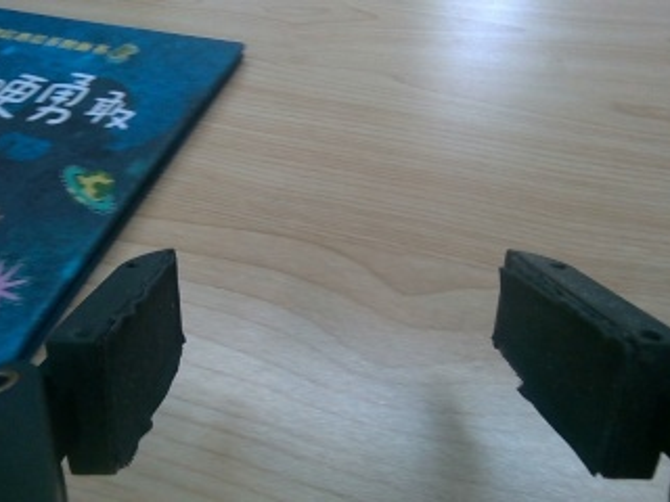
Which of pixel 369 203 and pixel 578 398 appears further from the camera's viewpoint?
pixel 369 203

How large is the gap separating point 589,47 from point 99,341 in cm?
24.4

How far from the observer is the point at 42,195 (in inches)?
5.96

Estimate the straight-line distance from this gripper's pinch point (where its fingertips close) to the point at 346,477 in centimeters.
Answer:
5.1

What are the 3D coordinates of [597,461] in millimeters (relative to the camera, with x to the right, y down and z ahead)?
(38, 31, 69)

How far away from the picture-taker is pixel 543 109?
0.194 m

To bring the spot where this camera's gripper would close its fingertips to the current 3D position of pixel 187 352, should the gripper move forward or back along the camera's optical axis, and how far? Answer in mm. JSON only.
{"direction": "forward", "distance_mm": 20}

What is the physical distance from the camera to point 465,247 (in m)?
0.155

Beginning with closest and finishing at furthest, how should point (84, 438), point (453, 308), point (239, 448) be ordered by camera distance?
1. point (84, 438)
2. point (239, 448)
3. point (453, 308)

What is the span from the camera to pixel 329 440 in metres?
0.120

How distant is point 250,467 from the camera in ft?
0.381

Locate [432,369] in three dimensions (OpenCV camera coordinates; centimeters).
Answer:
(2.7, 3.4, 13.2)

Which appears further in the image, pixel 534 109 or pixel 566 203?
pixel 534 109

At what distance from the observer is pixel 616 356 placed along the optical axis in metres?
0.066

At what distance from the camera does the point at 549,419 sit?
8.1 cm

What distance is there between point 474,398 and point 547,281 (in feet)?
0.187

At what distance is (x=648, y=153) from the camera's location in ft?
0.592

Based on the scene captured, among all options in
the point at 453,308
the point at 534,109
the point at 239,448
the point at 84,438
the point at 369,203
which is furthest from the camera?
the point at 534,109

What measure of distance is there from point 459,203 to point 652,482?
3.74 inches

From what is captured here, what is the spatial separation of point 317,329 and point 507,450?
0.060 meters

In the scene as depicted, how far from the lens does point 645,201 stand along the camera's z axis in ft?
0.548

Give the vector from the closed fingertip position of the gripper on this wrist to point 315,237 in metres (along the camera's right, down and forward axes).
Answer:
(-0.007, -0.011, 0.044)

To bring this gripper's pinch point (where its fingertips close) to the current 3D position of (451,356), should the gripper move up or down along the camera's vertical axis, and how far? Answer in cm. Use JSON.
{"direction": "down", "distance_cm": 2.4}

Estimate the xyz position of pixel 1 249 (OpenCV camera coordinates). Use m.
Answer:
(-0.107, 0.000, 0.137)

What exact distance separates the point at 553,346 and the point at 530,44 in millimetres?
190

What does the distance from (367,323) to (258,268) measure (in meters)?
0.040

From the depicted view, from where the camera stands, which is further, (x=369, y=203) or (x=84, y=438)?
(x=369, y=203)
